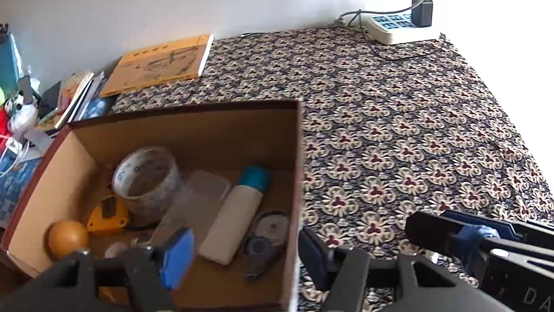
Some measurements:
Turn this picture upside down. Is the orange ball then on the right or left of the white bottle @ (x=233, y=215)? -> right
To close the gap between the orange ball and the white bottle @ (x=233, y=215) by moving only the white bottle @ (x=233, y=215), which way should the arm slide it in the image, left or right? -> left
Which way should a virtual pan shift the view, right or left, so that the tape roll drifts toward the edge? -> right
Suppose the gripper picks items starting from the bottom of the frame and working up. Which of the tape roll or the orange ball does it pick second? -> the tape roll
